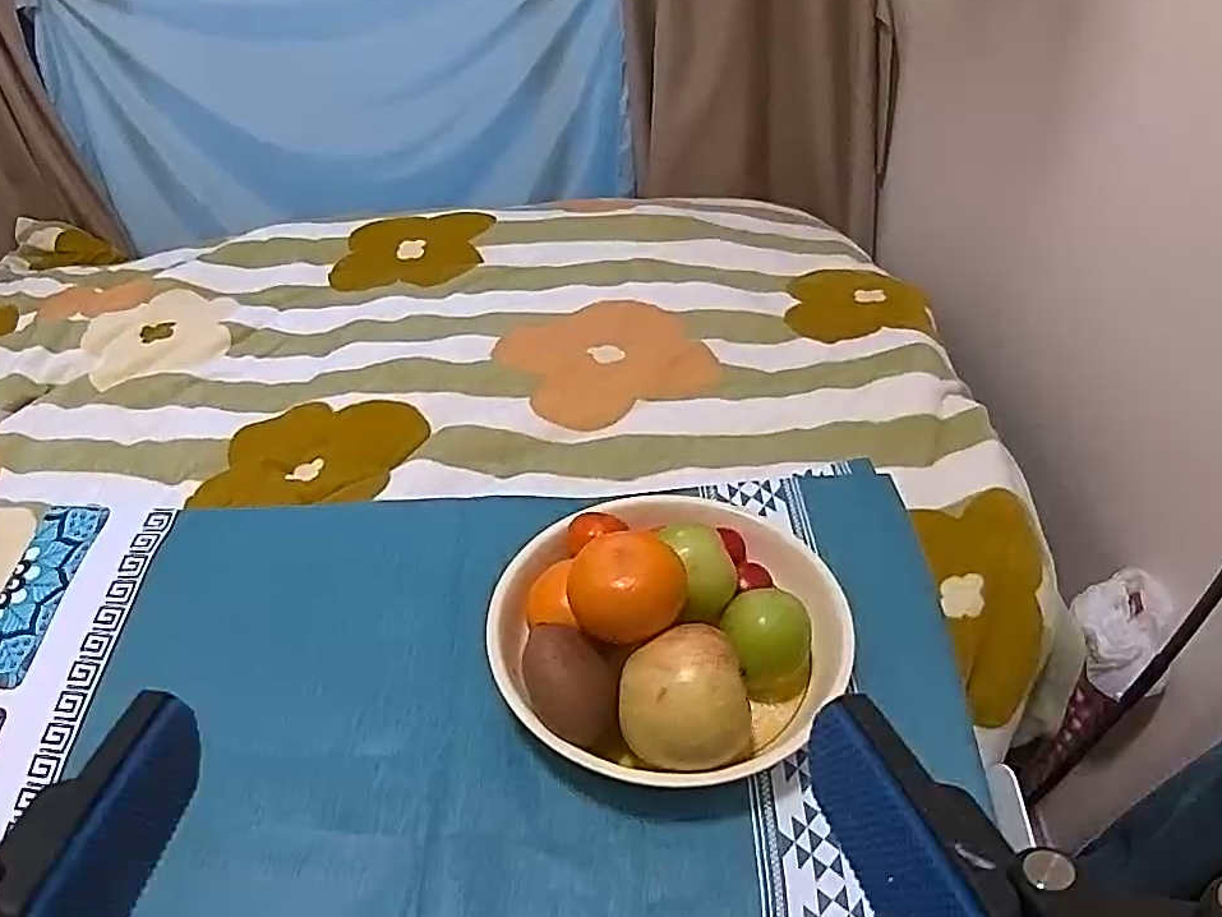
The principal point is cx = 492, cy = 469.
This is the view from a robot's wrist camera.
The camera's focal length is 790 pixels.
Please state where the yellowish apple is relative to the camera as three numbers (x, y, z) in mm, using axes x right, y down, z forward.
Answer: (82, 92, 329)
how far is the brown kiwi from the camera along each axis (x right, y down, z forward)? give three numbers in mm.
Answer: (33, 89, 361)
